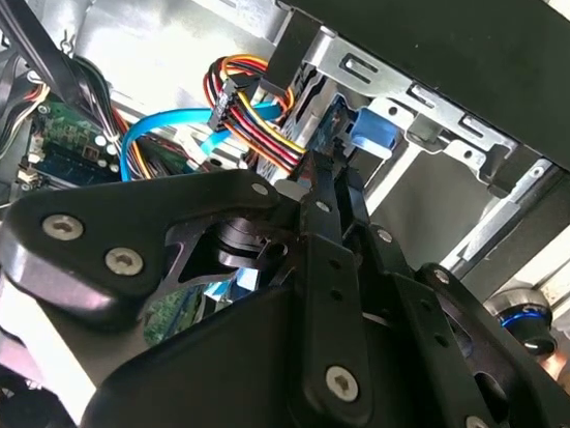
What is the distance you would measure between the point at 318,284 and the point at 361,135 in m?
0.080

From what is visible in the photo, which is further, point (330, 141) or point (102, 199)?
point (330, 141)

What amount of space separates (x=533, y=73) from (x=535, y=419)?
9.7 cm

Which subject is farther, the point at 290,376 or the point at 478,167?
the point at 478,167

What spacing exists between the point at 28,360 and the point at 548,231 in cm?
16.9

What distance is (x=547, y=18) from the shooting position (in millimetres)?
113

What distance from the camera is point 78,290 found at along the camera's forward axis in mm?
65

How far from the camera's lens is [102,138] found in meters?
0.297

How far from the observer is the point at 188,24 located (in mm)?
275

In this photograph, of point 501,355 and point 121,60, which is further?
point 121,60

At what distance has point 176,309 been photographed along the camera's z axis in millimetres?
404

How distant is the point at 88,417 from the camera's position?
0.053 meters

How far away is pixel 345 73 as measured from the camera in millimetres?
127

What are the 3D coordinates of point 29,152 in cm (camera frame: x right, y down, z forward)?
(-18.0, -4.3, 29.2)

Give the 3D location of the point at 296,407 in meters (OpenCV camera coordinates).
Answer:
(0.002, 0.029, 0.062)

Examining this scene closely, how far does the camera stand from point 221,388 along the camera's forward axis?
2.44 inches

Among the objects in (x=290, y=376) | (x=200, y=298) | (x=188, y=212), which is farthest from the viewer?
(x=200, y=298)

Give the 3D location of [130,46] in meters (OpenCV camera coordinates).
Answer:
(-0.107, -0.116, 0.284)

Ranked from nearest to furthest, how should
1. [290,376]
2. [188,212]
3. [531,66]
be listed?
[290,376], [188,212], [531,66]

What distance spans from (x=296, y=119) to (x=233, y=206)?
4.16 inches

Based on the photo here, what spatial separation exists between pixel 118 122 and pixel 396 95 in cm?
17.3

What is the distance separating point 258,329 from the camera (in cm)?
7.5

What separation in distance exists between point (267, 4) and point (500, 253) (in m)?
0.127
